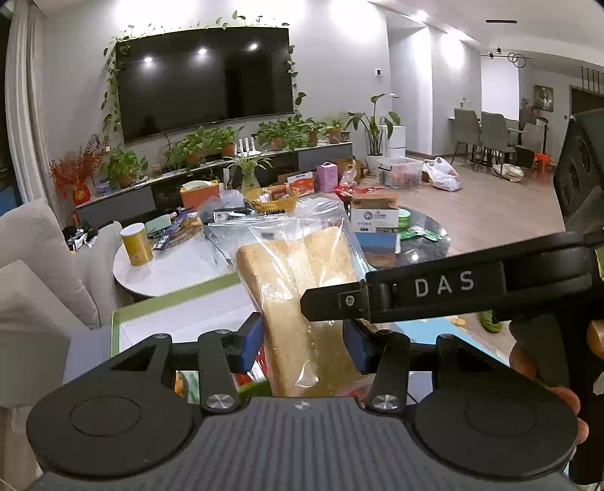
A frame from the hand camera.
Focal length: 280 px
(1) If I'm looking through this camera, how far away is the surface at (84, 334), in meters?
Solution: 0.384 m
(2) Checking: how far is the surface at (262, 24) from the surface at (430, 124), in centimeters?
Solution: 272.6 cm
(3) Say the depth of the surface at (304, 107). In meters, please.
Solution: 2.561 m
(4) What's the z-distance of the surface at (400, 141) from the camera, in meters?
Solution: 2.983 m
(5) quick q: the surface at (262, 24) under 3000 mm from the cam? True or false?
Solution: True
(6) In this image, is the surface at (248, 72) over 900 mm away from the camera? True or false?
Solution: True
